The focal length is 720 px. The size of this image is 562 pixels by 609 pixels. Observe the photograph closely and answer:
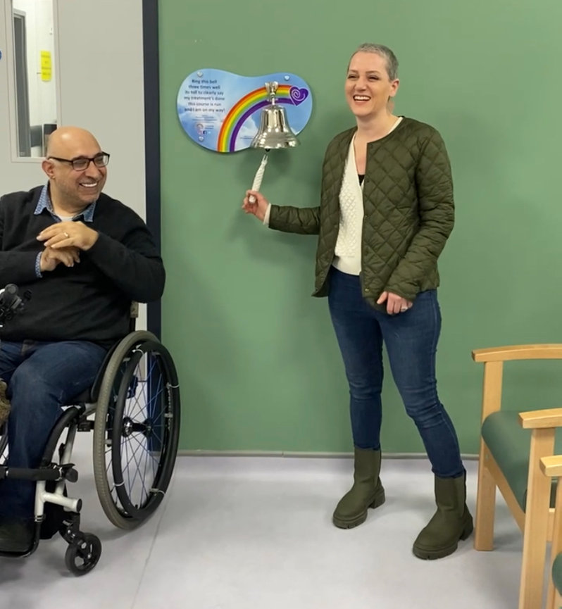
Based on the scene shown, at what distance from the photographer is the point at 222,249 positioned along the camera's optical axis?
2354 millimetres

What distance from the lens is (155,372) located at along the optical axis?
2344mm

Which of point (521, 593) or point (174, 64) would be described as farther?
point (174, 64)

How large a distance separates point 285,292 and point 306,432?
1.64ft

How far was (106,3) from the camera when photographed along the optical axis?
2.28 meters

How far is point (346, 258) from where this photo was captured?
78.3 inches

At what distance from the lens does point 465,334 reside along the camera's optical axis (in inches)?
93.3

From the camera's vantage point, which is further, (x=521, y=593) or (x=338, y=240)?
(x=338, y=240)

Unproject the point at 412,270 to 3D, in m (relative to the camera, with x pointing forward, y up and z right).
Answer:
(1.83, 0.09, 0.34)

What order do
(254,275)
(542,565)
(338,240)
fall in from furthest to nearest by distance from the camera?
(254,275)
(338,240)
(542,565)

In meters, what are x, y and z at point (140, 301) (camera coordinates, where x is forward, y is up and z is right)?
(2.06, 0.01, -0.40)

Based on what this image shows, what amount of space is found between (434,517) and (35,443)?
3.69 ft

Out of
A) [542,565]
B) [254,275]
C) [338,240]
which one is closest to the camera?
[542,565]

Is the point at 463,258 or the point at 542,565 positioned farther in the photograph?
the point at 463,258

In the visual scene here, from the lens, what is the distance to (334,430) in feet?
8.11

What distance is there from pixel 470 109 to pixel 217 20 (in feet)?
2.73

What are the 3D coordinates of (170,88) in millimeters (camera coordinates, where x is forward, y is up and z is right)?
(2254, 681, -349)

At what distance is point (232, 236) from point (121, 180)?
480mm

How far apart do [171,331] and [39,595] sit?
0.91 meters

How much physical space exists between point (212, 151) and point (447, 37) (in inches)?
31.7

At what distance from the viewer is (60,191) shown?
203 centimetres

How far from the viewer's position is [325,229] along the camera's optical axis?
2.00m

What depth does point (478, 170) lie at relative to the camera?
225cm
